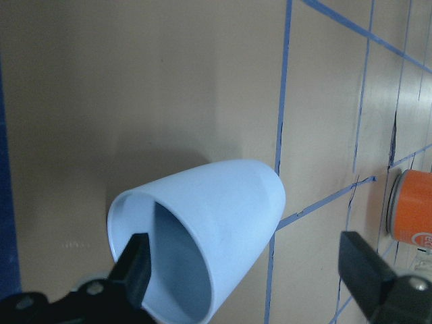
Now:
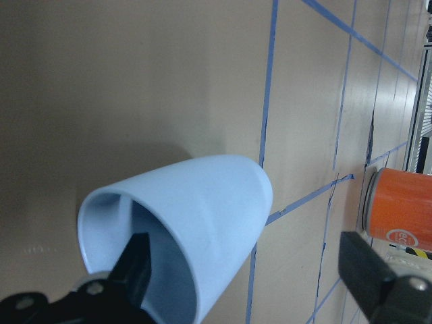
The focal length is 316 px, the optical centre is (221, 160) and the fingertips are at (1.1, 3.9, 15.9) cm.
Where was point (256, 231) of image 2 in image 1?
[267, 231]
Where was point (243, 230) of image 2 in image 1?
[255, 229]
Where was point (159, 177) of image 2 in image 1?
[178, 181]
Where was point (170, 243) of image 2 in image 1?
[188, 240]
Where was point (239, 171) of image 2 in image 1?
[253, 174]
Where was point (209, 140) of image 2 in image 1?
[226, 146]
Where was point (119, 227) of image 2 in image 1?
[144, 225]
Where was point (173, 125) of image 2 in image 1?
[190, 132]
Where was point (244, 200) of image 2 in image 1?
[255, 201]
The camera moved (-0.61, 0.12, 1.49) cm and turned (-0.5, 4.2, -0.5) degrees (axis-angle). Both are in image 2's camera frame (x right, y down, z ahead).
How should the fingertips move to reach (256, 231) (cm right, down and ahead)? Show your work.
Same point in image 1: (267, 231)
Lens distortion: small
With the camera's turn undone = (267, 231) rotated by (0.5, -4.2, 0.5) degrees = (243, 228)
Shift in x = 243 - 256 = -13 px
Pixels from centre = 243 - 221 = 22 px
Depth = (focal length * move right - pixels from centre * move ahead) / shift = (316 * (-0.61) - 22 * 1.49) / (-13) = (-192.76 - 32.78) / (-13) = -225.54 / (-13) = 17.3 cm
Right of the camera = (x - centre x) * depth / focal length = (256 - 221) * 17.3 / 316 = 1.9 cm
Down from the camera = (y - centre y) * depth / focal length = (231 - 160) * 17.3 / 316 = 3.9 cm
Offset = (right, down, depth) - fingertips = (1.9, 3.9, 17.3) - (1.1, 3.9, 15.9) = (0.8, 0.0, 1.4) cm
Would closing now pinch that exact spot? maybe
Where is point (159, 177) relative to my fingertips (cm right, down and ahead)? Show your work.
Same point in image 1: (178, 181)
Lens distortion: small
With the camera's turn undone = (178, 181) rotated by (0.5, -4.2, 0.5) degrees = (154, 178)
Shift in x = 154 - 159 = -5 px, too small to triangulate
Depth by eye: about 15.2 cm
Right of the camera = (x - centre x) * depth / focal length = (159 - 221) * 15.2 / 316 = -3.0 cm
Down from the camera = (y - centre y) * depth / focal length = (177 - 160) * 15.2 / 316 = 0.8 cm
Offset = (right, down, depth) - fingertips = (-3.0, 0.8, 15.2) - (1.1, 3.9, 15.9) = (-4.1, -3.1, -0.7) cm
Would closing now pinch that exact spot? no
